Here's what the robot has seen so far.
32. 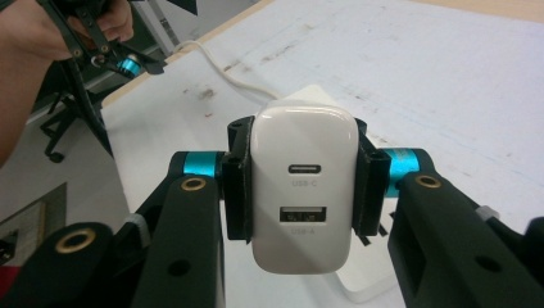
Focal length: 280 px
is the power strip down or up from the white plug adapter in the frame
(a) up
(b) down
b
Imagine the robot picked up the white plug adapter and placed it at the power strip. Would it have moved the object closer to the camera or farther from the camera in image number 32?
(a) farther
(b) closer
a
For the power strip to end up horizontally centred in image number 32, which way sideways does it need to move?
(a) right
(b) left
b
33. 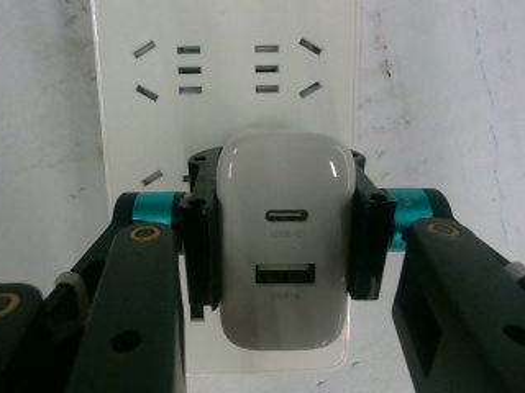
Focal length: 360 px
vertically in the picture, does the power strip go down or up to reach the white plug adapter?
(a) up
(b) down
b
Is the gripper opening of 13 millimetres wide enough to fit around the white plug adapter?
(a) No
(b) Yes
a
